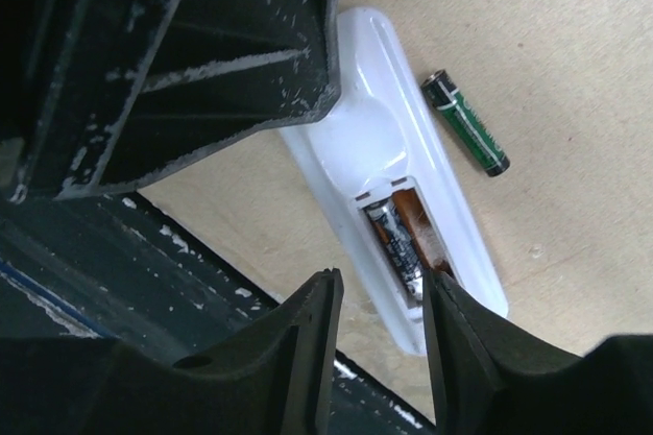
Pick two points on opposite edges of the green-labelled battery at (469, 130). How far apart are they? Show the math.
Actual size ≈ 4.3 cm
Edges: (430, 76), (500, 173)
Apparent size = √((500 − 430)² + (173 − 76)²) = 120 px
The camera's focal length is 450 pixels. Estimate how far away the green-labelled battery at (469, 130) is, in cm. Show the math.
Distance from the camera = focal length × actual size ÷ apparent size = 450 × 4.3 ÷ 120 = 16.1 cm
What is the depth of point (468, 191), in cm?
17.7
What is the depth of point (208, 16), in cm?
7.6
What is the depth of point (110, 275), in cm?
18.9
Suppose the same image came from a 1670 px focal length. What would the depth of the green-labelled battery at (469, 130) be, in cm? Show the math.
Distance from the camera = focal length × actual size ÷ apparent size = 1670 × 4.3 ÷ 120 = 59.8 cm
